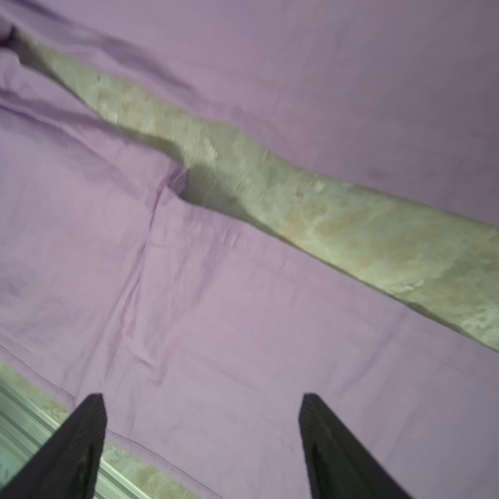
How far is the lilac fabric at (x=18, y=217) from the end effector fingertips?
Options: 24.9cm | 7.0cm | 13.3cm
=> 24.9cm
